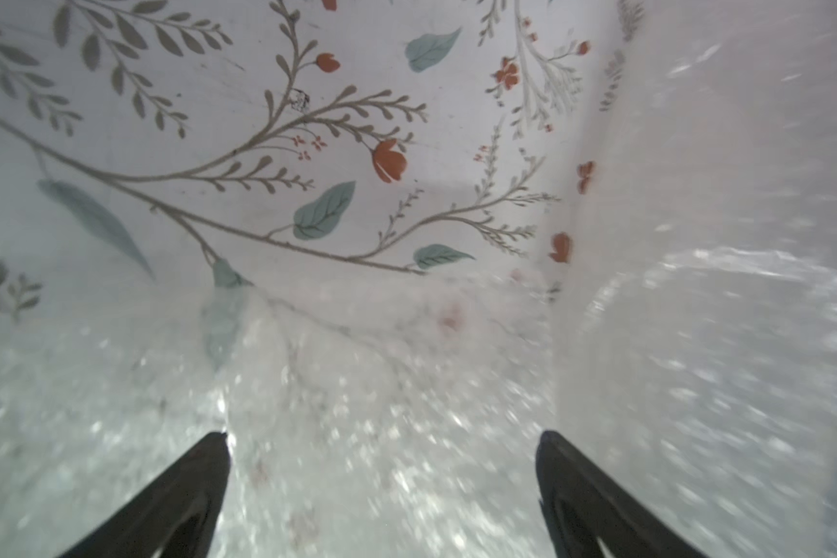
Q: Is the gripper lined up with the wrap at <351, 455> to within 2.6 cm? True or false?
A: false
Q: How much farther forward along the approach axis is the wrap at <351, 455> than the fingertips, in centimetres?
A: 2.8 cm.
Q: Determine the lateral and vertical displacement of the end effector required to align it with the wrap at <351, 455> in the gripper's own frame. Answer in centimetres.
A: Left: 1.7 cm, down: 4.4 cm.
